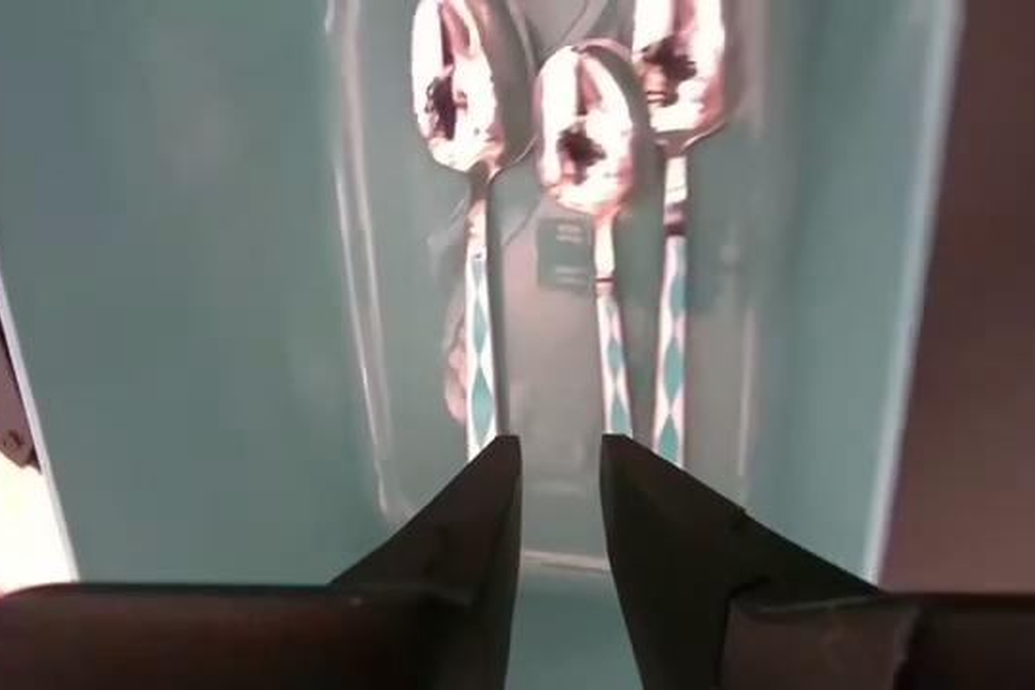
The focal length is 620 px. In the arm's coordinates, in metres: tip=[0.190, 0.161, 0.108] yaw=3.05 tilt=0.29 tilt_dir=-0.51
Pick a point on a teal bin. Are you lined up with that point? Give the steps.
Teal bin: at (219, 202)
Where the gripper would land: (616, 336)
Gap right in the picture ~ -0.111 m
Gap up in the picture ~ 0.045 m
Picture right, in the arm's axes = (cos(yaw), sin(yaw)) = (cos(3.05), sin(3.05)) = (-0.996, 0.091)
Picture up, in the arm's axes = (-sin(yaw), cos(yaw)) = (-0.091, -0.996)
Move = gap right * picture right + gap up * picture up = -0.111 * (-0.996, 0.091) + 0.045 * (-0.091, -0.996) = (0.106, -0.055) m
Target = tip + move = (0.190, 0.161) + (0.106, -0.055) = (0.296, 0.106) m
Length of the move = sqrt(0.106**2 + (-0.055)**2) = 0.119 m
Lined up (within 0.02 m)? 0.119 >= 0.02, so no
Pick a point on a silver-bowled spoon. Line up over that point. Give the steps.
Silver-bowled spoon: at (470, 66)
Where the gripper would land: (616, 336)
Gap right in the picture ~ -0.043 m
Gap up in the picture ~ 0.083 m
Picture right, in the arm's axes = (cos(yaw), sin(yaw)) = (cos(3.05), sin(3.05)) = (-0.996, 0.091)
Picture up, in the arm's axes = (-sin(yaw), cos(yaw)) = (-0.091, -0.996)
Move = gap right * picture right + gap up * picture up = -0.043 * (-0.996, 0.091) + 0.083 * (-0.091, -0.996) = (0.035, -0.087) m
Target = tip + move = (0.190, 0.161) + (0.035, -0.087) = (0.225, 0.074) m
Length of the move = sqrt(0.035**2 + (-0.087)**2) = 0.094 m
Lined up before the move (within 0.02 m)? 0.094 >= 0.02, so no
